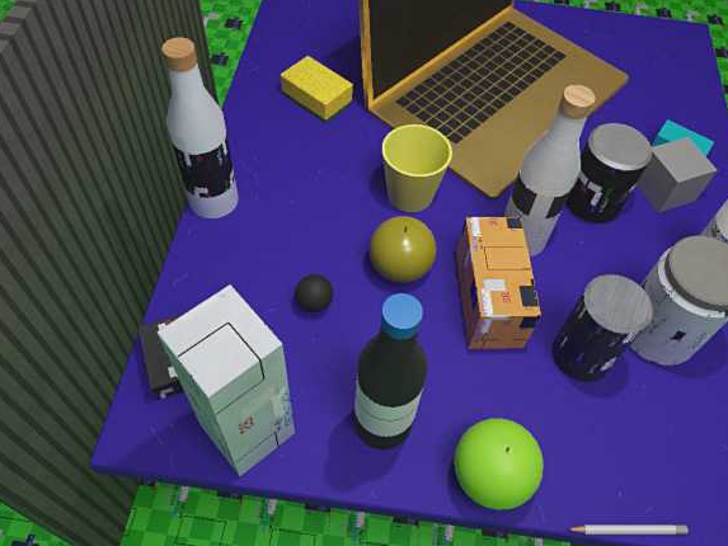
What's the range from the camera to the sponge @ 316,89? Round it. about 90 cm
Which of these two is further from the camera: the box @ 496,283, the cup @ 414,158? the cup
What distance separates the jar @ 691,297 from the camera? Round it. about 63 cm
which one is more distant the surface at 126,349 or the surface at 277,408 the surface at 126,349
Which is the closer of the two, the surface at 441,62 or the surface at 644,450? the surface at 644,450
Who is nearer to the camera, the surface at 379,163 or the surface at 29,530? the surface at 379,163
